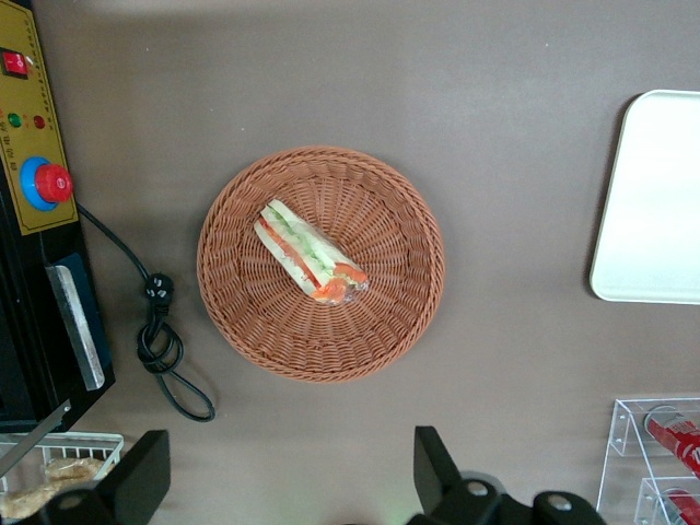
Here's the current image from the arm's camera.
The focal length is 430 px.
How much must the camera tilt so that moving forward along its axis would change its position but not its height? approx. 76°
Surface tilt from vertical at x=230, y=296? approx. 33°
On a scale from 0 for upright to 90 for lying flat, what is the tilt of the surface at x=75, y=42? approx. 90°
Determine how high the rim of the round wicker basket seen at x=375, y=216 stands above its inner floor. approx. 4.3 cm
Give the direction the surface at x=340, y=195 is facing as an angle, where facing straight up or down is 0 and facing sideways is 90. approx. 8°
